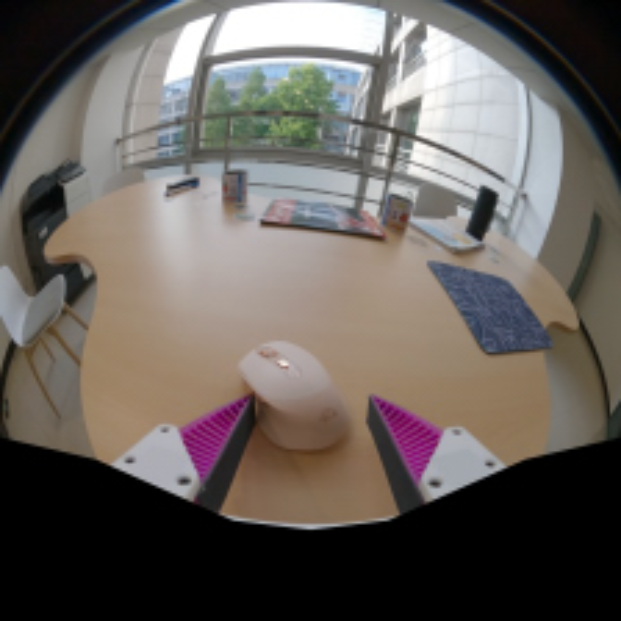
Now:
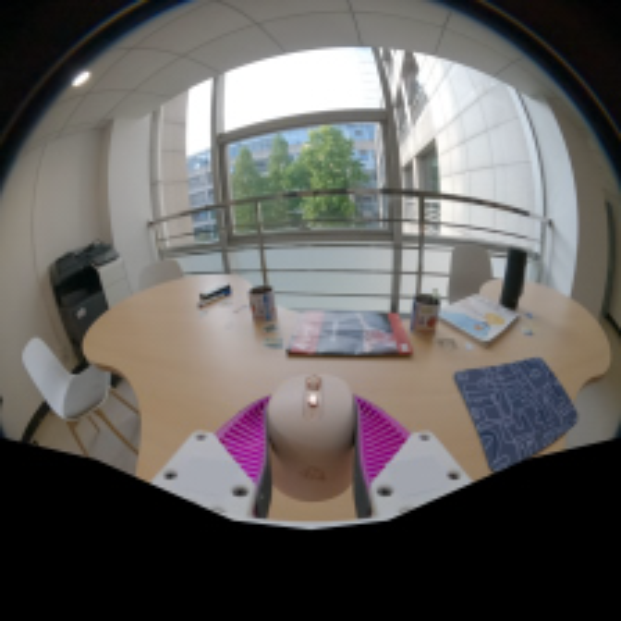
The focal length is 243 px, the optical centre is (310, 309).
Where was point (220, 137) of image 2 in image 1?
[206, 59]
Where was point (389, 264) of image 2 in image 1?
[353, 190]
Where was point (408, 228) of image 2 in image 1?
[378, 160]
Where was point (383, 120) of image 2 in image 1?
[376, 64]
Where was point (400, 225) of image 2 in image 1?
[371, 156]
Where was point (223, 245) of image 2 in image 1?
[187, 158]
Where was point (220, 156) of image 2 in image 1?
[202, 76]
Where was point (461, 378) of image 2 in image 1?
[435, 267]
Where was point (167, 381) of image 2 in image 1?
[129, 250]
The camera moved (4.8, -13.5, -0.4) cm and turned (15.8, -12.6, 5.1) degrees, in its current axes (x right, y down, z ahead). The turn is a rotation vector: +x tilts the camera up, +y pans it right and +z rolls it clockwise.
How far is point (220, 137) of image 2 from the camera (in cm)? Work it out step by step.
Same point in image 1: (206, 59)
Lens distortion: too large to triangulate
Depth by eye ≈ 169.4 cm
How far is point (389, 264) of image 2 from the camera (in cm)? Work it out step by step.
Same point in image 1: (353, 190)
Lens distortion: too large to triangulate
Depth by eye ≈ 186.7 cm
